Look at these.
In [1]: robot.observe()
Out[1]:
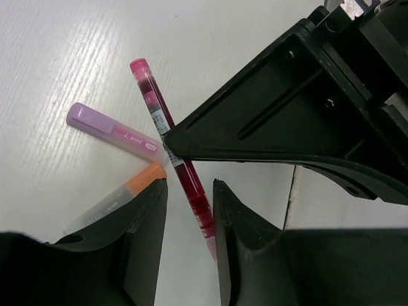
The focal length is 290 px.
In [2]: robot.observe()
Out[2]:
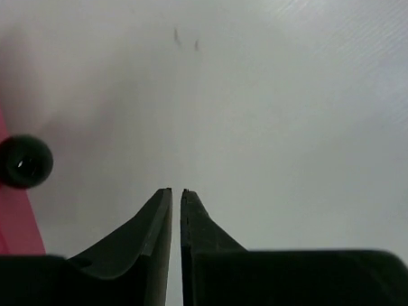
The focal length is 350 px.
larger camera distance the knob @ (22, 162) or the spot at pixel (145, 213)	The knob @ (22, 162)
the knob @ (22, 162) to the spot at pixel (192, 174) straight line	15.3 centimeters
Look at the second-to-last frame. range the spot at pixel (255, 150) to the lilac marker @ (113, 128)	20.5 centimeters
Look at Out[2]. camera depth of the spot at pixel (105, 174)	31.3 centimeters
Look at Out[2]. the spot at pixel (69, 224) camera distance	33.4 centimeters
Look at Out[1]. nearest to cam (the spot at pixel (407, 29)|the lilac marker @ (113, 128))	The spot at pixel (407, 29)
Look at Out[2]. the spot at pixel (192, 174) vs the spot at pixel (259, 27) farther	The spot at pixel (192, 174)
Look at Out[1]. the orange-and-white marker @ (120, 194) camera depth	30.3 centimeters
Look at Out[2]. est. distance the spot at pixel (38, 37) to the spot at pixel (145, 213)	22.8 centimeters
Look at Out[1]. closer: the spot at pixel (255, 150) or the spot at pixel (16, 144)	The spot at pixel (255, 150)
